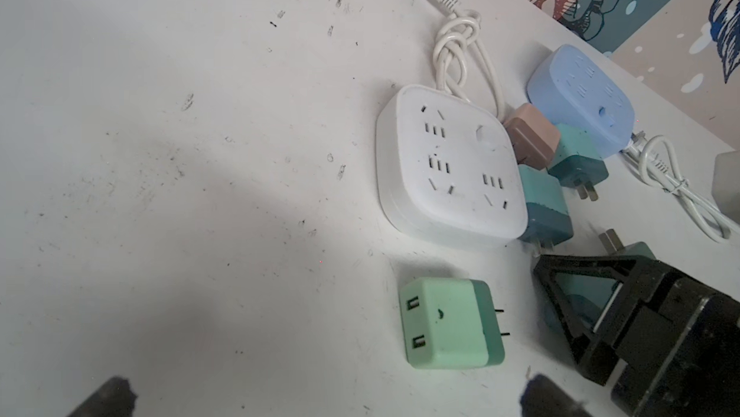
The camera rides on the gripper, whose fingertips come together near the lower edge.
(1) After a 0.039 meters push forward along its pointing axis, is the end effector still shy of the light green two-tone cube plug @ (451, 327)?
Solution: Yes
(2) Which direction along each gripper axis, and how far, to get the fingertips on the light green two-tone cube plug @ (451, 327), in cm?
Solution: Right: 6.5 centimeters, down: 6.9 centimeters, forward: 8.3 centimeters
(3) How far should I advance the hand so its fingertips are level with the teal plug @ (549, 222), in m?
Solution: Around 0.163 meters
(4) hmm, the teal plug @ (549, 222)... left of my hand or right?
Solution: Right
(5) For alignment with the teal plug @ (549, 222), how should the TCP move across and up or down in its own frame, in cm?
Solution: Right: 15.6 centimeters, down: 6.5 centimeters
